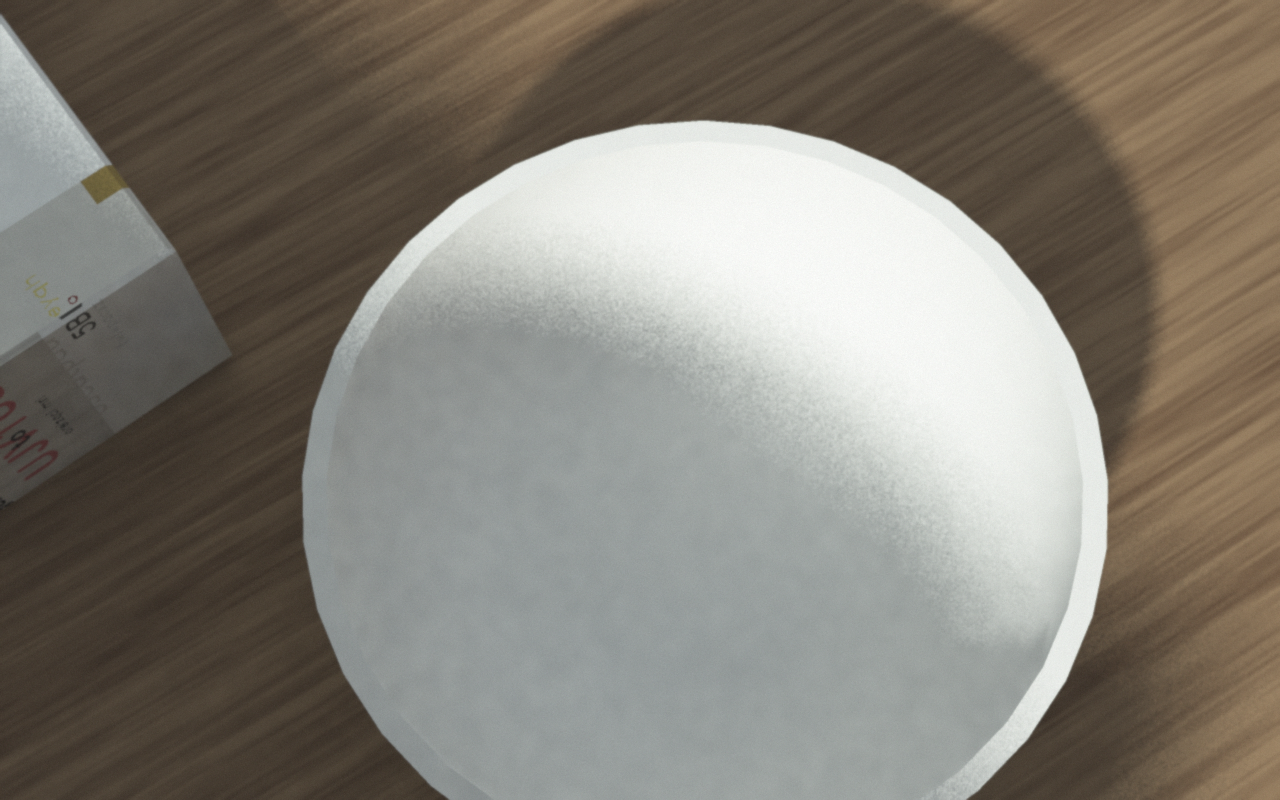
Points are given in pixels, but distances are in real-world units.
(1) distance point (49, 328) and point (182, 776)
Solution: 6.3 cm
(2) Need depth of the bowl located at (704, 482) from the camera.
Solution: 27.9 cm
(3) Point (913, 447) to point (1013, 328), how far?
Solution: 2.5 cm
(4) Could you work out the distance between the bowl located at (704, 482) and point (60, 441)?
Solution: 8.8 cm
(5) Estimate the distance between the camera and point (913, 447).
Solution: 27.7 cm
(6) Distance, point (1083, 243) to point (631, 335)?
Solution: 6.8 cm
